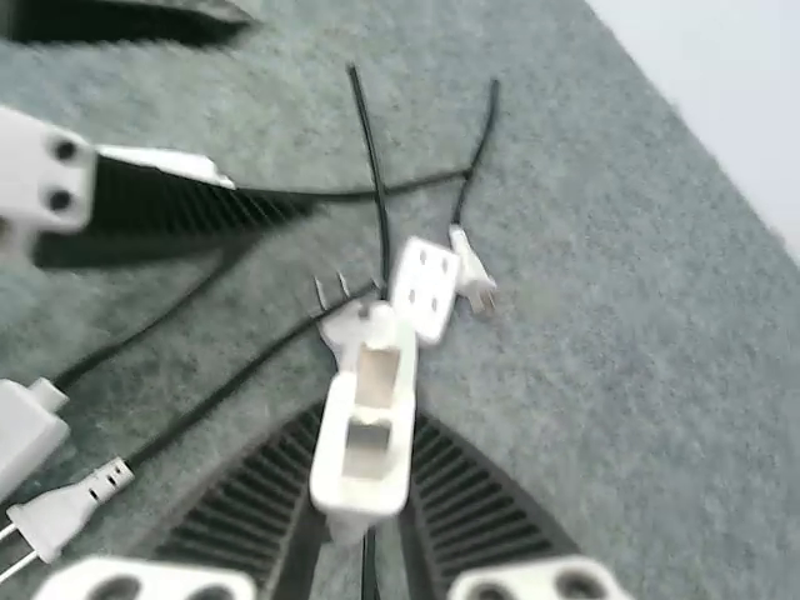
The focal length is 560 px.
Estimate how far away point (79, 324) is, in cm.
24.0
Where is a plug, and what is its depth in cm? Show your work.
Pixel: (476, 286)
Edge pixels: (451, 244), (492, 312)
Size in pixels = sqrt((492 - 451)^2 + (312 - 244)^2) = 79 px
Real size ≈ 4.4 cm
Depth = focal length * real size / size in pixels = 560 * 4.4 / 79 = 31.2 cm
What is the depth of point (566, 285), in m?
0.327
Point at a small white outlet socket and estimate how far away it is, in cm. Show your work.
Pixel: (426, 271)
Edge pixels: (393, 283), (453, 300)
Size in pixels = sqrt((453 - 393)^2 + (300 - 283)^2) = 62 px
Real size ≈ 3.2 cm
Depth = focal length * real size / size in pixels = 560 * 3.2 / 62 = 28.9 cm
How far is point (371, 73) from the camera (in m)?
0.335
